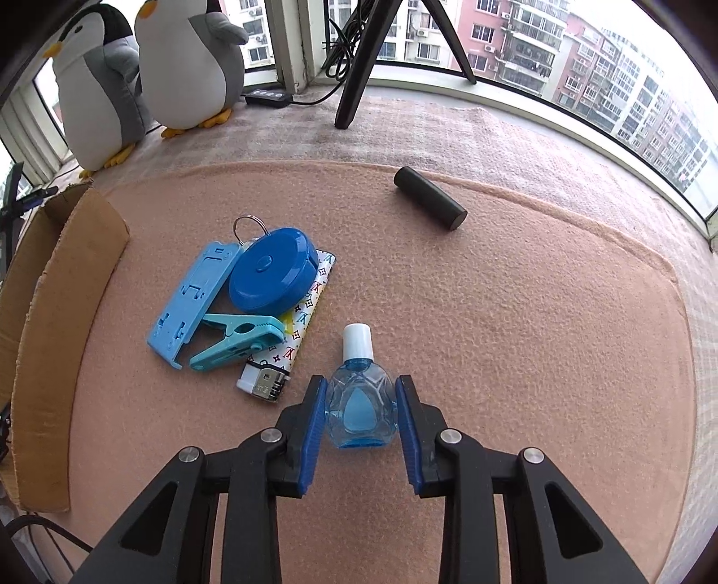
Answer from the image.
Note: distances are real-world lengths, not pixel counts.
| dist the spot at (x=427, y=461) to the spot at (x=310, y=141) | 24 cm. |
| lens-to-spot at (x=272, y=120) distance | 22 cm. |
| the spot at (x=528, y=404) observed depth | 12 cm. |
| depth of the spot at (x=301, y=222) | 16 cm. |
| the spot at (x=161, y=229) distance from the spot at (x=272, y=120) | 16 cm. |
| viewer distance to the spot at (x=161, y=229) | 17 cm. |
| distance between the spot at (x=301, y=222) and the spot at (x=528, y=404) | 17 cm. |
| distance from camera to the spot at (x=284, y=135) | 21 cm. |
